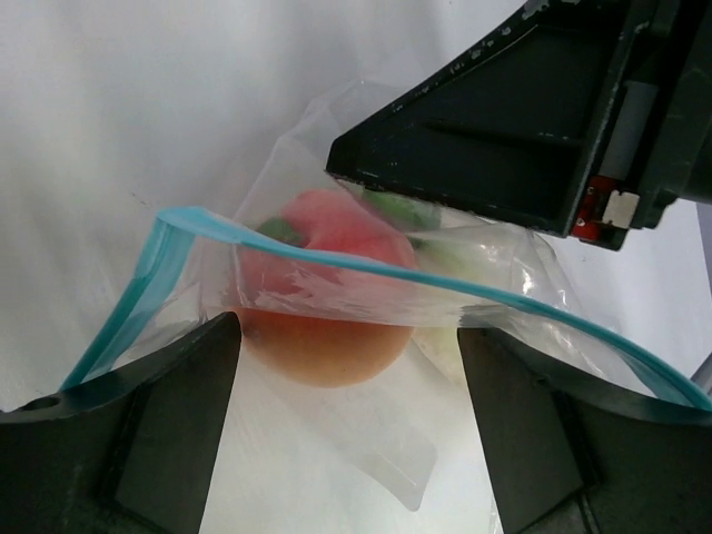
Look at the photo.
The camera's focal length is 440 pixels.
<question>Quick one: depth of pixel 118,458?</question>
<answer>73 millimeters</answer>
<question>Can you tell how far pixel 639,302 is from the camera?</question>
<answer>396 millimeters</answer>
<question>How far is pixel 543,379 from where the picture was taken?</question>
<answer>89 millimeters</answer>
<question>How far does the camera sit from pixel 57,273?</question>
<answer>154 millimeters</answer>
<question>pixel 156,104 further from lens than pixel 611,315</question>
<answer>No</answer>
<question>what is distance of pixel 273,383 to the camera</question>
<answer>198 millimeters</answer>
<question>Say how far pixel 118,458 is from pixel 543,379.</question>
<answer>81 millimeters</answer>
